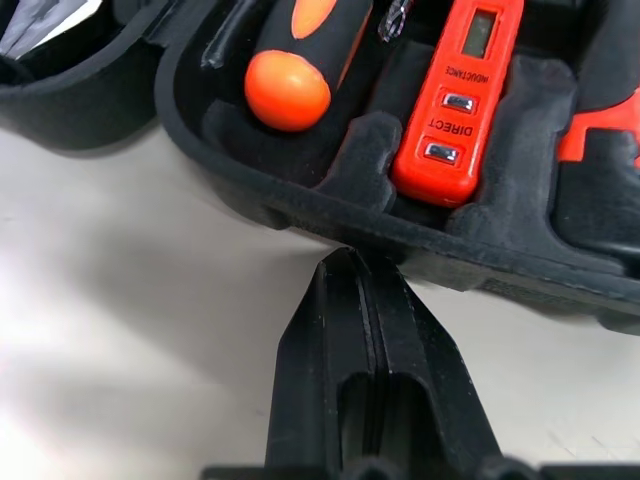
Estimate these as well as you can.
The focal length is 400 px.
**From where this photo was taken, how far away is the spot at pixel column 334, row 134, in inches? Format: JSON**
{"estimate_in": 4}

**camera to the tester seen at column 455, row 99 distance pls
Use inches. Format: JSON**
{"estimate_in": 4}

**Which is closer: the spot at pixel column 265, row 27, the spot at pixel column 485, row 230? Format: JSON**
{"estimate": "spot at pixel column 485, row 230"}

